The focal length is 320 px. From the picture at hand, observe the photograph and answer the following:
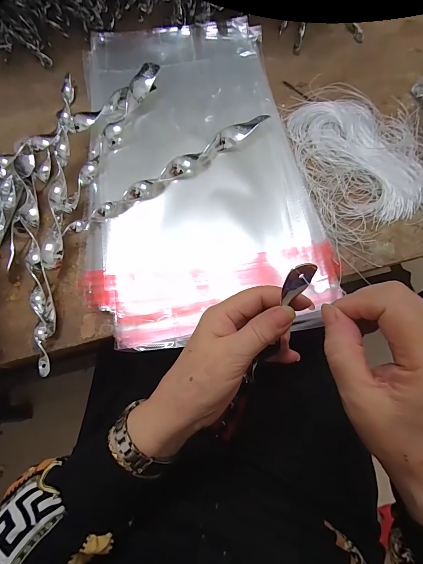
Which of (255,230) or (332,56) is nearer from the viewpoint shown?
(255,230)

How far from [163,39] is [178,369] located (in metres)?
0.476

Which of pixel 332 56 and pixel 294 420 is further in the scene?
pixel 332 56

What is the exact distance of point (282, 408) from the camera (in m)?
0.382

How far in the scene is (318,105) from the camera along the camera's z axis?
1.366 ft

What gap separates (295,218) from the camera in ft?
1.129

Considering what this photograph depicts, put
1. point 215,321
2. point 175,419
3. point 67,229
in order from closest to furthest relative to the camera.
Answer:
point 175,419
point 215,321
point 67,229

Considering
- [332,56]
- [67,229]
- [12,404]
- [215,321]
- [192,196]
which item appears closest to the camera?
[215,321]

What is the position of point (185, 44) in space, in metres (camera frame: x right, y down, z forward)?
(-0.038, -0.345, 0.457)

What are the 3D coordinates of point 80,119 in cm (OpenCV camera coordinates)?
(-15.3, -18.9, 36.6)

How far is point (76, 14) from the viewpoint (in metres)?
0.480

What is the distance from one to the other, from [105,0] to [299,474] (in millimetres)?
703

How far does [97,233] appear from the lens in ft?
1.137

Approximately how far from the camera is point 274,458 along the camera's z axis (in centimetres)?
36.2

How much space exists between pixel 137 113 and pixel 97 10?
0.207 metres

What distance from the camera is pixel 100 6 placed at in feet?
1.561

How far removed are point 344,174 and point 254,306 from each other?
0.235 m

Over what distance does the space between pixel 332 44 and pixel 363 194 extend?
0.274 metres

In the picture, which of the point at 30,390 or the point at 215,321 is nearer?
the point at 215,321

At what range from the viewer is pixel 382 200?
358mm

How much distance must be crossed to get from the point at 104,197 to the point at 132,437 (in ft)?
0.832

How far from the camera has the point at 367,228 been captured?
35.2 centimetres

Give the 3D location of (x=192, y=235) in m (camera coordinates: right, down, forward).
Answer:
(-0.022, -0.052, 0.350)
